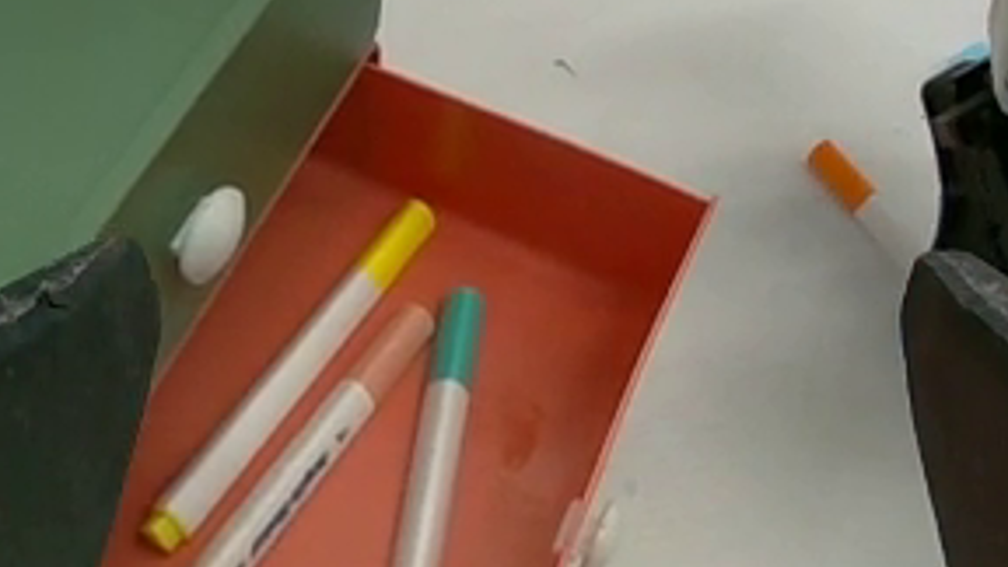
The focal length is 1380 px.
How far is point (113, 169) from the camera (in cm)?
25.6
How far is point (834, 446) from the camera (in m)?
0.481
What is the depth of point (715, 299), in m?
0.509
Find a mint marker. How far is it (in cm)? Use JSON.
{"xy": [425, 523], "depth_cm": 35.5}
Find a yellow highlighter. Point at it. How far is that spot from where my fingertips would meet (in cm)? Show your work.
Where the fingertips would meet: pixel (522, 279), depth ≈ 14.9 cm
Yellow highlighter: pixel (190, 498), depth ≈ 35.0 cm
Ahead = object depth - fingertip depth = 35.0 - 14.9 = 20.1 cm
Right of the fingertips ≈ -9.2 cm
Down from the fingertips ≈ 7.9 cm
Straight-line distance = sqrt(ahead^2 + right^2 + down^2) = sqrt(20.1^2 + (-9.2)^2 + 7.9^2) = 23.5 cm
